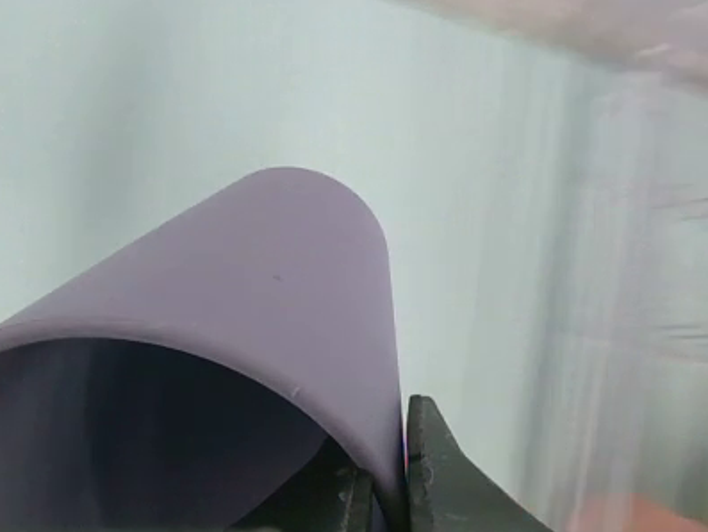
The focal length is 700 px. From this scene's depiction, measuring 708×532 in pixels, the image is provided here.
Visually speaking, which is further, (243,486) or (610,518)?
(610,518)

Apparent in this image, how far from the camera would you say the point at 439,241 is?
1.470 ft

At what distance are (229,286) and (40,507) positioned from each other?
0.204 feet

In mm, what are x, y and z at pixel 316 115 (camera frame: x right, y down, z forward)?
(-22, -91, 439)

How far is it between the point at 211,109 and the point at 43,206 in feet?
0.35

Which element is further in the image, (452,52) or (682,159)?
(682,159)

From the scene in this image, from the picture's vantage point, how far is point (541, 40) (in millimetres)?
484

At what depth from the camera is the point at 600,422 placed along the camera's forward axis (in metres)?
0.46

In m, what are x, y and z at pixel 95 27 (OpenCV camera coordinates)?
(-0.145, -0.133, 0.414)

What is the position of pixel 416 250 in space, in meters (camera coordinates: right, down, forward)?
(0.040, -0.009, 0.443)

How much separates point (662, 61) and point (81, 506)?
0.50 m

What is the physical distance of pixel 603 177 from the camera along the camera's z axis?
48.3 centimetres

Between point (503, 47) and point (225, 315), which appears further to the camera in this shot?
point (503, 47)

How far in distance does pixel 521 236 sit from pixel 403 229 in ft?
0.27

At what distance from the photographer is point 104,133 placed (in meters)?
0.41

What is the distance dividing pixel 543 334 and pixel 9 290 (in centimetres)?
32.1

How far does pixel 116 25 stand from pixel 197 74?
0.164 ft

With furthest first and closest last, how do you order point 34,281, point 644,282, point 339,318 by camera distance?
point 644,282 → point 34,281 → point 339,318

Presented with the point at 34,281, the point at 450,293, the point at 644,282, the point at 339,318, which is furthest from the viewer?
the point at 644,282

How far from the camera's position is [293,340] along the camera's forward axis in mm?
107

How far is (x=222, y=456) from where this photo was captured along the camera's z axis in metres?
0.17

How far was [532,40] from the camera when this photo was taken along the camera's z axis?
482 mm

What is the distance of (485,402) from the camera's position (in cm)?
44.3
